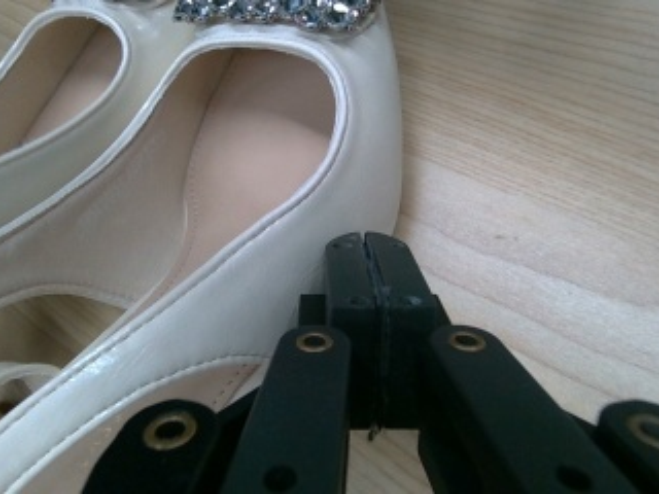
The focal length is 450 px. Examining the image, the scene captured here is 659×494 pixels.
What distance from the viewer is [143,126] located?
13.9 cm

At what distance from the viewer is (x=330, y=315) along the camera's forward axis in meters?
0.077

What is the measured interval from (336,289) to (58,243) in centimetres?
9.6

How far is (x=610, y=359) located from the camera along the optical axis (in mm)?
111

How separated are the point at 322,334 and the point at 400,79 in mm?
109

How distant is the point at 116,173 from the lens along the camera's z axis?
137 mm

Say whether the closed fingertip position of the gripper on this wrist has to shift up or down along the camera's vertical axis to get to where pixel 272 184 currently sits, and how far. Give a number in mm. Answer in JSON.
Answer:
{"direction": "up", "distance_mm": 28}

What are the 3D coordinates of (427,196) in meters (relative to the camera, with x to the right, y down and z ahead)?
(0.030, -0.015, 0.137)

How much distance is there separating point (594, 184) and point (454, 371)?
0.288 ft

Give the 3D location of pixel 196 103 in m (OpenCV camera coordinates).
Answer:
(-0.049, -0.053, 0.163)

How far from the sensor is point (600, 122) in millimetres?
127

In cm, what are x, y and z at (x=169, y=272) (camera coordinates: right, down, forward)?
(-5.6, 0.9, 15.8)

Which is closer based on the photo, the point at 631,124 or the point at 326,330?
the point at 326,330

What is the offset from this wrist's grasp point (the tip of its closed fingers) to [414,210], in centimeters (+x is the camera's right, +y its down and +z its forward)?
(1.8, -1.7, 2.4)

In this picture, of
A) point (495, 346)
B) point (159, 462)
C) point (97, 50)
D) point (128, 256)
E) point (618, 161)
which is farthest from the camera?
point (97, 50)

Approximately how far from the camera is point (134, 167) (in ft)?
0.468

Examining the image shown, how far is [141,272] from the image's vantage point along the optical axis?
151mm

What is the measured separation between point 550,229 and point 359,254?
6.3 cm

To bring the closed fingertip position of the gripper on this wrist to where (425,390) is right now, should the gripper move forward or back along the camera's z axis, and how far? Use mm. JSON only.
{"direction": "back", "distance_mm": 39}

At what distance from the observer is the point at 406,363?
7.7cm

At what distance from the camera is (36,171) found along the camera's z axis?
135 mm

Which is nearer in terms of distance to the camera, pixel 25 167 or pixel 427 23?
pixel 25 167

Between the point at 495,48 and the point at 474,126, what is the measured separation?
0.029 m

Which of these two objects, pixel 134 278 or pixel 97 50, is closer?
pixel 134 278

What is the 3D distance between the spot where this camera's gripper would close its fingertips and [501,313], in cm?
4.1

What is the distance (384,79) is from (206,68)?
0.076 metres

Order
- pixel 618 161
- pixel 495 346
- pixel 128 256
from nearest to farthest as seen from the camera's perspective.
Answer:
pixel 495 346, pixel 618 161, pixel 128 256
